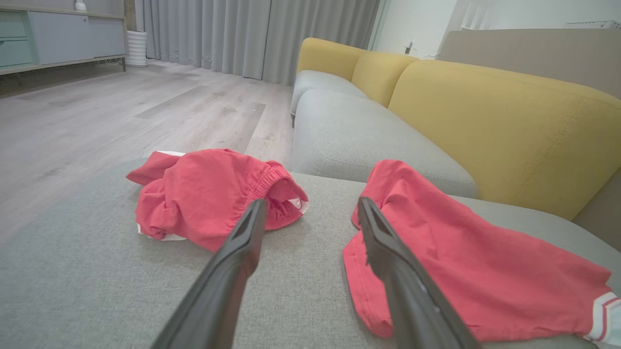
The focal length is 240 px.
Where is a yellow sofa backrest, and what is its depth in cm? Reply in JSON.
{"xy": [527, 127], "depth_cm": 66.8}
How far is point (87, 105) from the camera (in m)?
1.447
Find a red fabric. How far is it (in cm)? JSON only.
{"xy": [204, 184], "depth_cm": 25.1}
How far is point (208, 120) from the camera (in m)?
1.630
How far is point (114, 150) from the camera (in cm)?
108.4
